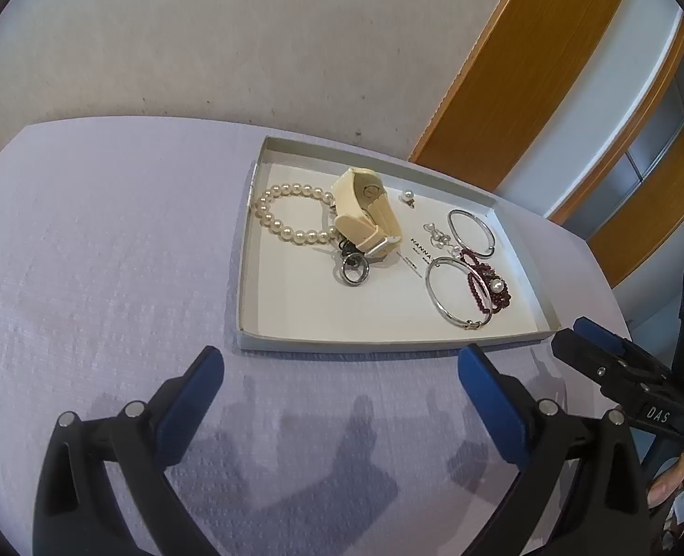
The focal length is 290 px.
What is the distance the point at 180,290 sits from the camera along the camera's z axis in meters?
0.156

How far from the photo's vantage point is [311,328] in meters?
0.175

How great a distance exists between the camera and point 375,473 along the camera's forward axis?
13.5 centimetres

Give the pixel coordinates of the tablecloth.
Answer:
[87,268]

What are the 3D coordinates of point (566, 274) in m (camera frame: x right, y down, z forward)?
(0.377, -0.002, 0.367)

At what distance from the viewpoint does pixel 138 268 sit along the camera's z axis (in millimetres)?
151

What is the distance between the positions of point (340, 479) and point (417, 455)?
0.170ft

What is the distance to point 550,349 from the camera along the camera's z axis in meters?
0.246

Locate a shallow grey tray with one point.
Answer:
(249, 332)

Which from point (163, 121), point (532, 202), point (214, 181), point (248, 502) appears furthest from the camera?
point (532, 202)

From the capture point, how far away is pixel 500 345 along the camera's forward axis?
0.732 ft

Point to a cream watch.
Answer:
(366, 213)

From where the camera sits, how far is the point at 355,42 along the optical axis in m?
0.230

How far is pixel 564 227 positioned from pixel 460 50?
492mm

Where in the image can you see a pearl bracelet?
[287, 215]

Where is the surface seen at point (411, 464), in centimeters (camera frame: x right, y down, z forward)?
(4.3, 11.4, 14.3)

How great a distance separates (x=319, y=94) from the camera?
0.283 metres

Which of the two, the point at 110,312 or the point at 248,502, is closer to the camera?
the point at 248,502

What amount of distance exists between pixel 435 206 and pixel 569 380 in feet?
0.864

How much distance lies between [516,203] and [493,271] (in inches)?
11.21

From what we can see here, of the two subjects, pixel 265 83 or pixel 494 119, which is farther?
pixel 494 119
